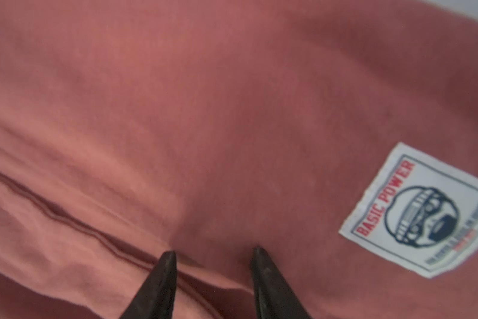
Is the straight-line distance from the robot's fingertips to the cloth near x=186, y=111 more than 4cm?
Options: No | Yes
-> Yes
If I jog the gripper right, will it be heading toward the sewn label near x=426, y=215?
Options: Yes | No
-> Yes
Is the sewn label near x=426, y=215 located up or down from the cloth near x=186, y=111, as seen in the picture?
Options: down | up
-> down
